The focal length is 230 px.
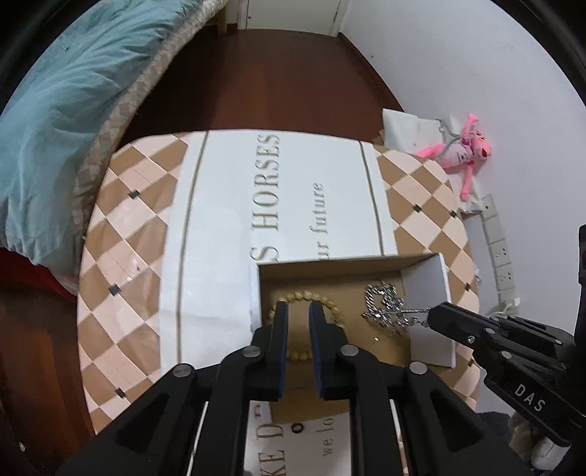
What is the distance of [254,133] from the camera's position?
0.280 meters

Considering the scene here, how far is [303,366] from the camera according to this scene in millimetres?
203

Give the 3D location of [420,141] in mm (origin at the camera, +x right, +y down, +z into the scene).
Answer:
(506, -432, 726)

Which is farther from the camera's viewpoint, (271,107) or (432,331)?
(271,107)

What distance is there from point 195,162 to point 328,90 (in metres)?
1.163

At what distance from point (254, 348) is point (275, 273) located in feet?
0.367

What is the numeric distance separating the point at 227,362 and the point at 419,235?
0.291m

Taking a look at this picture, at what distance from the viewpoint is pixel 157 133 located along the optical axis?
773mm

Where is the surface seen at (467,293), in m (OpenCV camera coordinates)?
(0.262, 0.068, 0.263)

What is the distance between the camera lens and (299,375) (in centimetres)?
20.0

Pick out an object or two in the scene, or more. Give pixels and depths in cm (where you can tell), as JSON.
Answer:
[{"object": "small black ring", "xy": [296, 427]}, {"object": "wooden bead bracelet", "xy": [332, 305]}, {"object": "white printed runner", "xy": [278, 205], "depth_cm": 25.2}, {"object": "teal blanket", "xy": [73, 91]}, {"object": "open white cardboard box", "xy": [427, 282], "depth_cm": 20.5}]

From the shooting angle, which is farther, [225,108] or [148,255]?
[225,108]

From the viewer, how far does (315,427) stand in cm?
18.4

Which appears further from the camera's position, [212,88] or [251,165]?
[212,88]

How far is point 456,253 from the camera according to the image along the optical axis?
28.0 cm

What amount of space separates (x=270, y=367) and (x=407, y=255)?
0.525 feet

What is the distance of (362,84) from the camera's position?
1.144 m

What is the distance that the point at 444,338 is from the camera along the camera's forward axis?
174mm
